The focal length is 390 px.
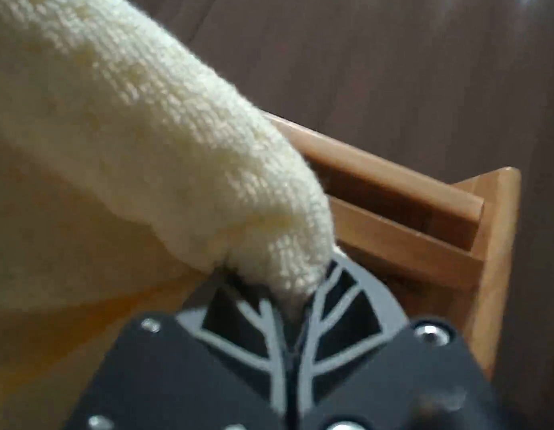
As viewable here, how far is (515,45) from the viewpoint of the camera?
1025 mm

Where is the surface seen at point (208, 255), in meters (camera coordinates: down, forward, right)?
(0.011, 0.106, -0.018)

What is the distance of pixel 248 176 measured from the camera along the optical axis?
9.6 cm

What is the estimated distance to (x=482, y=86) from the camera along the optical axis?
103.1 cm

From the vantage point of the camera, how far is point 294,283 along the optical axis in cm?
9.9

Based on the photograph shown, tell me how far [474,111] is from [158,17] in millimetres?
995

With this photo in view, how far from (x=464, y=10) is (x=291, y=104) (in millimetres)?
623

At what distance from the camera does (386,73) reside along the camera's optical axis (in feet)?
3.547

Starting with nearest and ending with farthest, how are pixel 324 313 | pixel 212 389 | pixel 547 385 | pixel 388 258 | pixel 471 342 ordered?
pixel 212 389 < pixel 324 313 < pixel 471 342 < pixel 388 258 < pixel 547 385

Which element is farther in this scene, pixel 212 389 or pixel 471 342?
pixel 471 342

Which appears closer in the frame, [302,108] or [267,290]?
[267,290]

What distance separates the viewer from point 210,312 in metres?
0.090

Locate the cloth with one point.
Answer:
[95,168]

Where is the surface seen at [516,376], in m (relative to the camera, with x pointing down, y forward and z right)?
(0.421, 0.942, 0.593)

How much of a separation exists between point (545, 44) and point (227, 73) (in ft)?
3.186

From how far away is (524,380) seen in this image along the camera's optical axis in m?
0.938

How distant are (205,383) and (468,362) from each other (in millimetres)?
47

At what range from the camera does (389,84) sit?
1.077m
